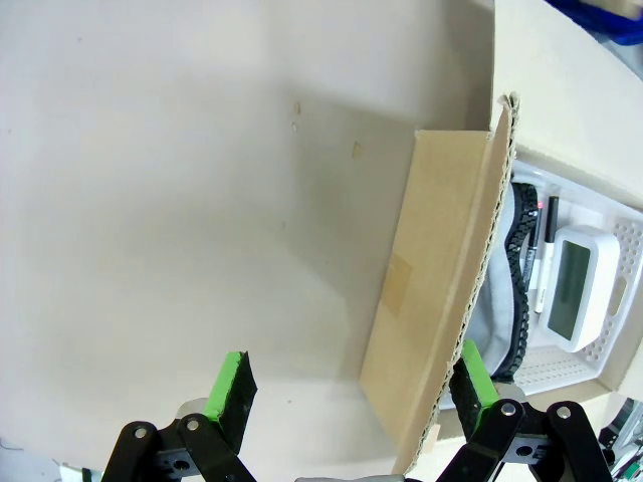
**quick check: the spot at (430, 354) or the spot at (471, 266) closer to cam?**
The spot at (471, 266).

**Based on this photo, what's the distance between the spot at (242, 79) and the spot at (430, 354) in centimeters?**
24.3 centimeters.

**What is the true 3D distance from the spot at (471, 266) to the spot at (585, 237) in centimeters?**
21.6 centimeters.

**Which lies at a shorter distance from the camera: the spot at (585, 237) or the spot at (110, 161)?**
The spot at (110, 161).

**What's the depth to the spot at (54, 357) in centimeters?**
27.6 centimeters.

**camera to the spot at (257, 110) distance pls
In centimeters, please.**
26.6 centimeters.

